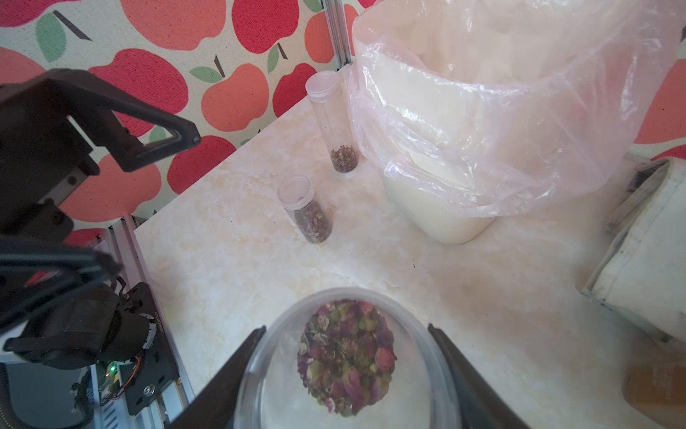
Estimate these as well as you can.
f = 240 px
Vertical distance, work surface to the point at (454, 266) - 0.0 centimeters
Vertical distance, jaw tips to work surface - 26.8 centimeters
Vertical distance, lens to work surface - 37.3 centimeters
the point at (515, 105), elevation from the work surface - 25.7 centimeters
